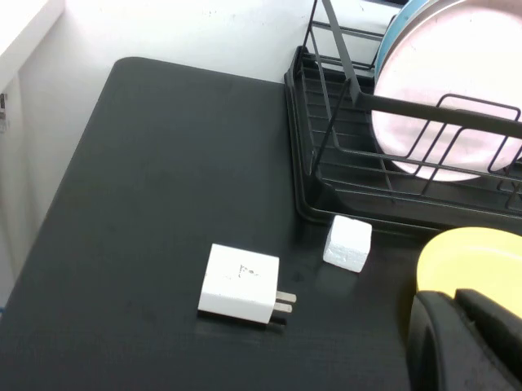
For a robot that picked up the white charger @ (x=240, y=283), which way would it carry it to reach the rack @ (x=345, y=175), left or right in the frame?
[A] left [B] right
B
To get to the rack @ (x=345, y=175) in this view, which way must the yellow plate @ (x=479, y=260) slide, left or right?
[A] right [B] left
B
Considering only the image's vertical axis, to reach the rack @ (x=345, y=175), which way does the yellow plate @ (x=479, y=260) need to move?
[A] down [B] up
B
